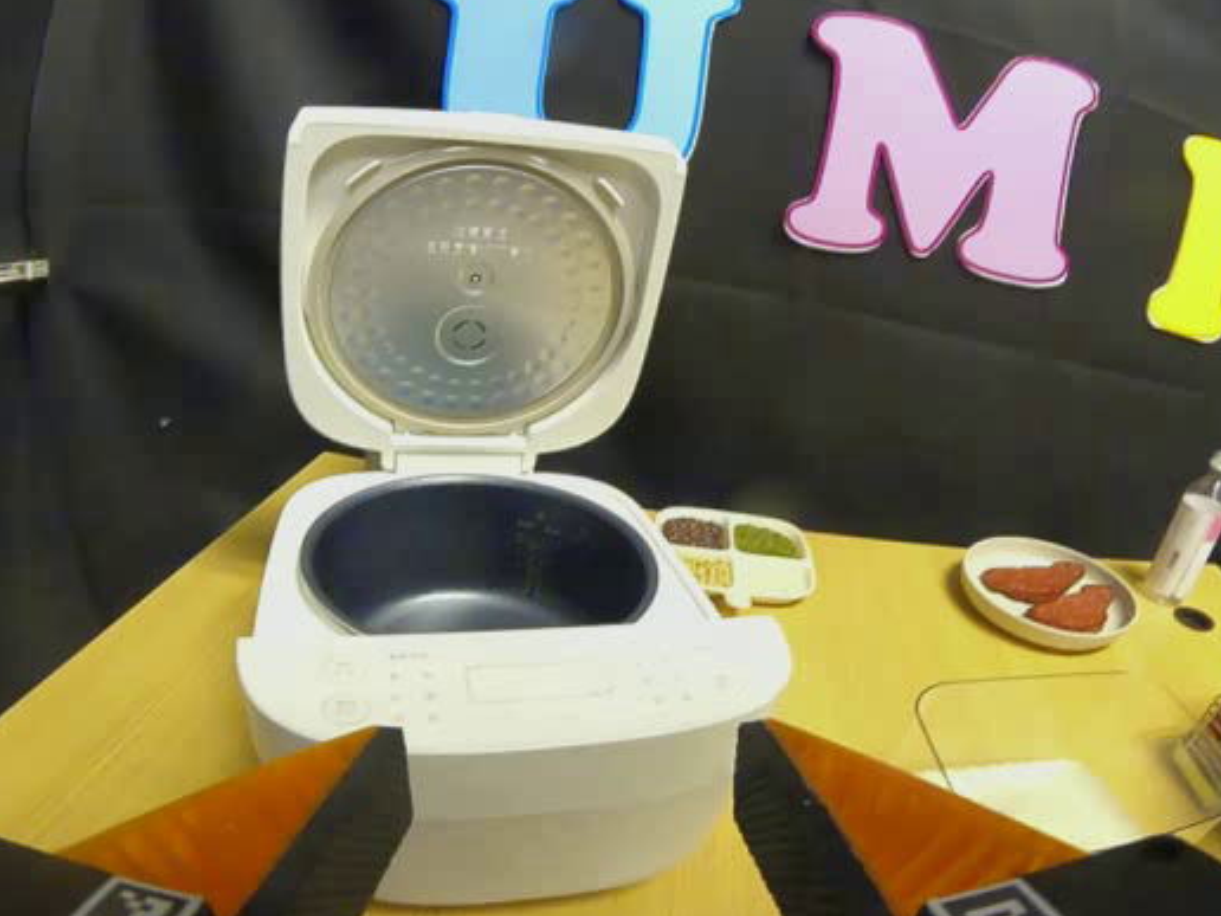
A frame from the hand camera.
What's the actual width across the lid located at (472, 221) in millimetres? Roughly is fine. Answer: About 227 millimeters
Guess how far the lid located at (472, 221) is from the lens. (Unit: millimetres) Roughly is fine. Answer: About 419 millimeters
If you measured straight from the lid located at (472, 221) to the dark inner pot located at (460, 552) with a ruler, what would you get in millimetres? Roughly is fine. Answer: About 255 millimeters
